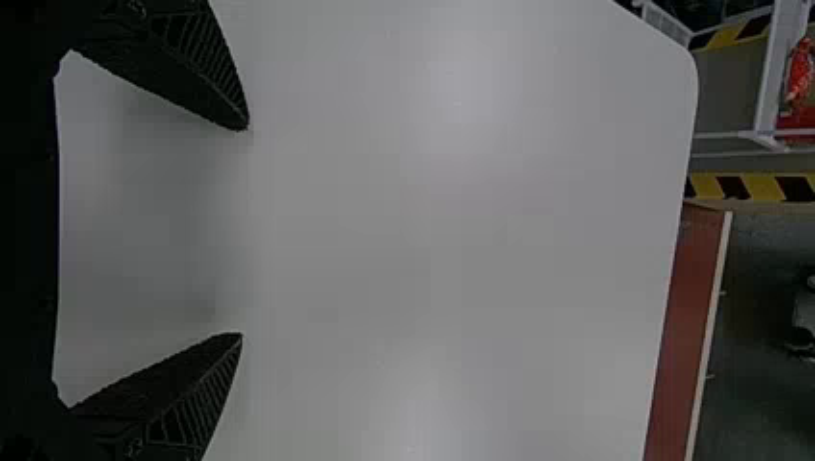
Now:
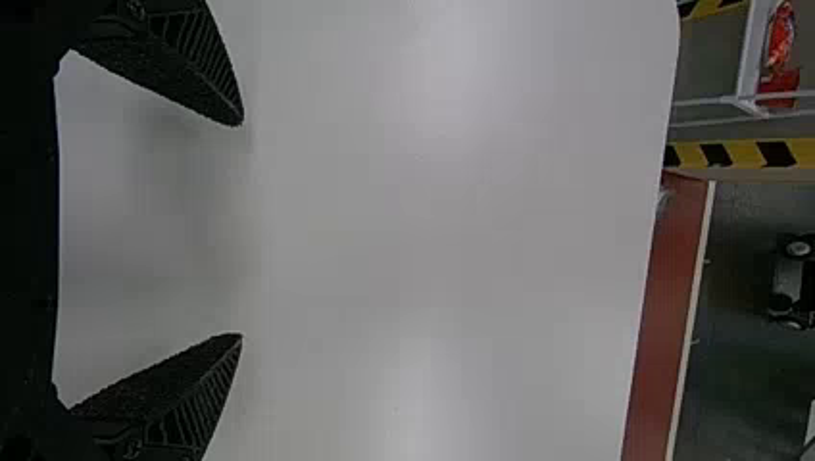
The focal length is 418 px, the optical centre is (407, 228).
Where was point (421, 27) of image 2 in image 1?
[428, 102]
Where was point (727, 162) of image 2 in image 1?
[744, 195]
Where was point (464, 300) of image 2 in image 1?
[466, 380]
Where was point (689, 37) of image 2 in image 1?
[704, 69]
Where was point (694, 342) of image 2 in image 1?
[709, 377]
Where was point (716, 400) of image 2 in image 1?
[732, 438]
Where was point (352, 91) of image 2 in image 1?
[353, 172]
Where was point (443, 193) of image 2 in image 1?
[446, 270]
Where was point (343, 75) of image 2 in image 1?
[343, 156]
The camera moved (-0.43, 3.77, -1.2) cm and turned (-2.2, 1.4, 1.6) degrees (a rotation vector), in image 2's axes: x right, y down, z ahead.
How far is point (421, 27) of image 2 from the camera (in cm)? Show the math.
In image 1: (428, 102)
Lens distortion: small
With the camera's turn undone = (428, 102) rotated by (2.2, -1.4, -1.6) degrees = (414, 84)
Shift in y = 84 − 27 = 57 px
Pixels from centre = 84 − 228 = -144 px
Depth = (focal length × move down − pixels from centre × move ahead) ÷ shift = (418 × 3.77 − (-144) × (-1.2)) ÷ 57 = (1575.86 − 172.8) ÷ 57 = 1403.06 ÷ 57 = 24.6 cm
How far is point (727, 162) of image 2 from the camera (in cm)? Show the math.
In image 1: (744, 195)
Lens distortion: small
With the camera's turn undone = (744, 195) rotated by (2.2, -1.4, -1.6) degrees = (728, 170)
Shift in y = 170 − 162 = 8 px, too small to triangulate
Depth ≈ 167.8 cm
